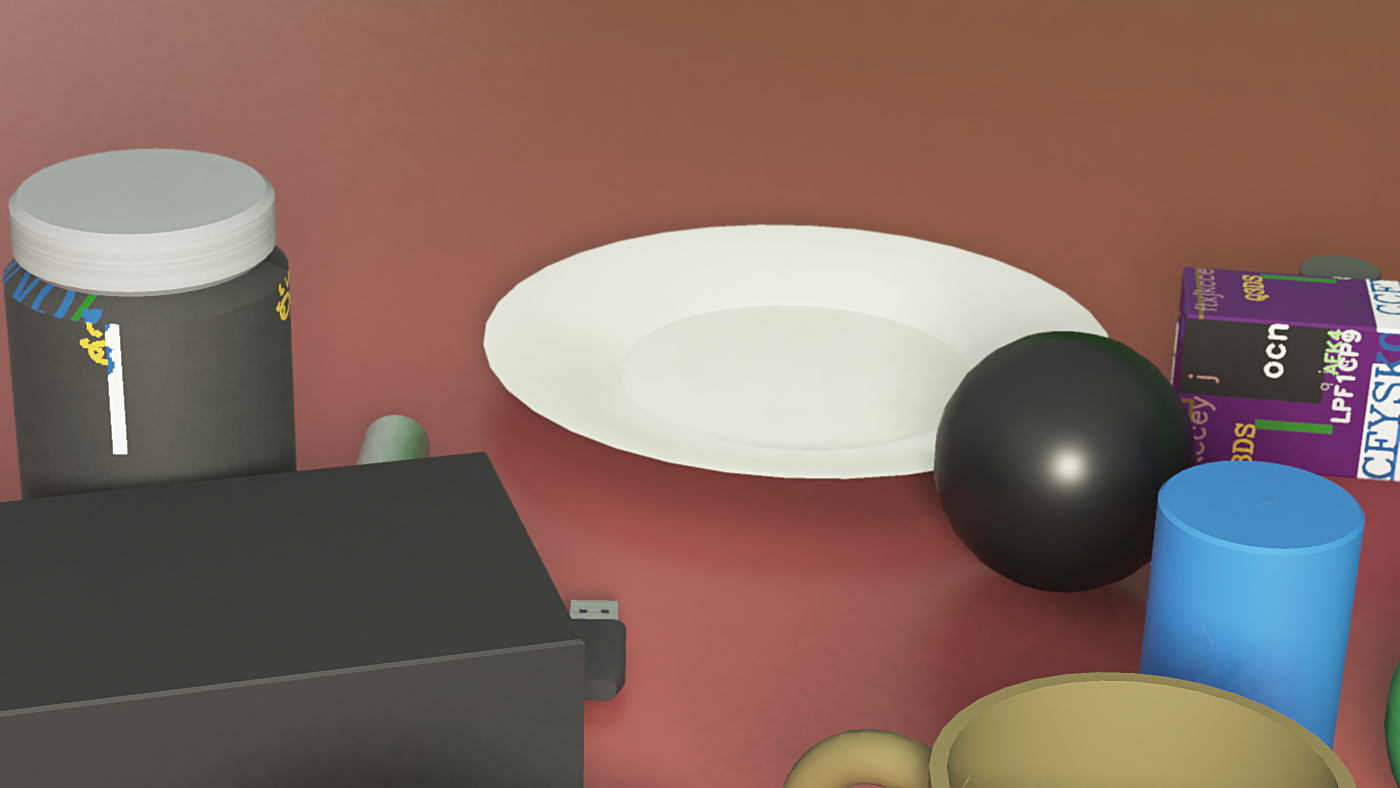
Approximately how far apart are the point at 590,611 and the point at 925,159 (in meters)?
0.368

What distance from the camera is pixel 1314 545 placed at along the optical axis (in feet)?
1.792

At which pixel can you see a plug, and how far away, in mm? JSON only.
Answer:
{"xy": [601, 647], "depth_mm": 659}

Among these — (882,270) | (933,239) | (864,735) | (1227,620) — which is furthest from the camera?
(933,239)

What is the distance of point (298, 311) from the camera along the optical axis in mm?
860

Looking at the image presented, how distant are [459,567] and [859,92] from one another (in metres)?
0.513

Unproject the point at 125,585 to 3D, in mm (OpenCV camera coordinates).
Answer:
(-121, 40, 583)

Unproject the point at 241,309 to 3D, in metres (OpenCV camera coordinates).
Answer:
(-0.105, -0.019, 0.633)

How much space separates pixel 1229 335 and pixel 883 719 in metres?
0.176

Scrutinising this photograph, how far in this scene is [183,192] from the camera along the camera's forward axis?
2.108 ft

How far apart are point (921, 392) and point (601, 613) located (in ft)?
0.543

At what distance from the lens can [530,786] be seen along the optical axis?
1.894 feet

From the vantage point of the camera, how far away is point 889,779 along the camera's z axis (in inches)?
19.46

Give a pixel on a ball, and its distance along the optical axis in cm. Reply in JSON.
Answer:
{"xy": [1060, 459], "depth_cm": 66.8}

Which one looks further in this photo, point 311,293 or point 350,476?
point 311,293

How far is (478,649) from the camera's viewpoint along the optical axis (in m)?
0.562

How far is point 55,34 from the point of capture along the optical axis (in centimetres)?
111.0

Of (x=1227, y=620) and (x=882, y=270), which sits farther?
(x=882, y=270)

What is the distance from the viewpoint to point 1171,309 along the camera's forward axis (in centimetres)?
87.9
